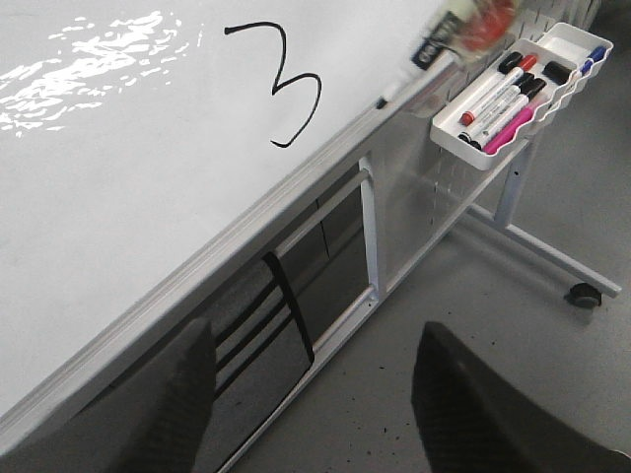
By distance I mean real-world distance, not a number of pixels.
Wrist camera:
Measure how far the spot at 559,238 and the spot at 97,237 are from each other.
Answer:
Around 119.5 cm
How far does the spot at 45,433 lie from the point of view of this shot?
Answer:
Around 29.4 cm
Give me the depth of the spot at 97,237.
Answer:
Around 29.2 cm
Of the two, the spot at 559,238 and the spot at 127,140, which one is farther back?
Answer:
The spot at 559,238
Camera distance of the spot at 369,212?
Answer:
Around 56.4 cm
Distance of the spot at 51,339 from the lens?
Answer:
Around 28.6 cm
